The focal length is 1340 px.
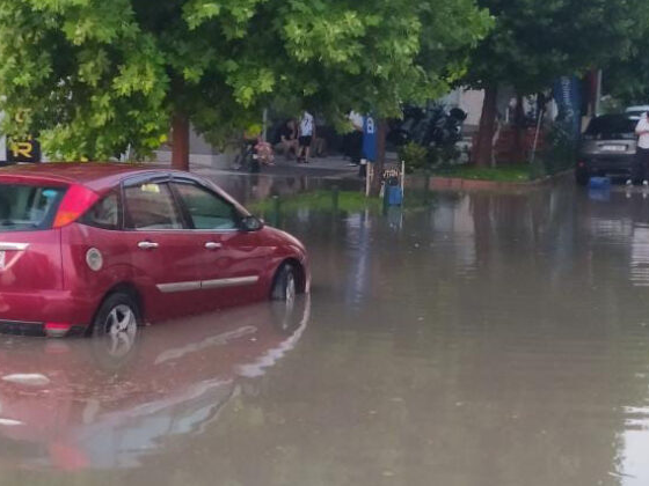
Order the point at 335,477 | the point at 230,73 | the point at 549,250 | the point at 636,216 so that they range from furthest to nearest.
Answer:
the point at 636,216 → the point at 549,250 → the point at 230,73 → the point at 335,477

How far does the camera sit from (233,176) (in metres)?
30.1

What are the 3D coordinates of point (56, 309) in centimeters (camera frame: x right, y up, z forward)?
(-194, -48, 969)

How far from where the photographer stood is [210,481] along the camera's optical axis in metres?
6.74

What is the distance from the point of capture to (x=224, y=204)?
1180cm

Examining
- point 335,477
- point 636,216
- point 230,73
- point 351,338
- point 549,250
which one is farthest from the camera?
point 636,216

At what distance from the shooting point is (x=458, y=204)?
2465cm

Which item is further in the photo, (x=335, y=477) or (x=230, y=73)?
(x=230, y=73)

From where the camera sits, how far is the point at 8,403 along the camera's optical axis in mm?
8271

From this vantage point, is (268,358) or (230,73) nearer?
(268,358)

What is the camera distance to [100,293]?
9.94m

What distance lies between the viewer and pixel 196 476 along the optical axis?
22.4 ft

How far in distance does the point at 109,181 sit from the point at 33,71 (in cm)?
369

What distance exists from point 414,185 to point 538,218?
5.51m

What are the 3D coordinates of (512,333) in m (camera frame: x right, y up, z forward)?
(1.56, -0.75, 11.17)

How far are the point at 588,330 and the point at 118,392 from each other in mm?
4515

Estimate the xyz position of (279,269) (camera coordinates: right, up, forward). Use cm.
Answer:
(-41, -24, 1249)

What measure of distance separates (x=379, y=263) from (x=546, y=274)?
77.3 inches

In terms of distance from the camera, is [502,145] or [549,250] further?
[502,145]

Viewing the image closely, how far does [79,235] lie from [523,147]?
26.5m

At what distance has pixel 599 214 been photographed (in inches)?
909

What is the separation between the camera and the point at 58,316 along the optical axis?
31.9 feet

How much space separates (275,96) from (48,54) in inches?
94.6
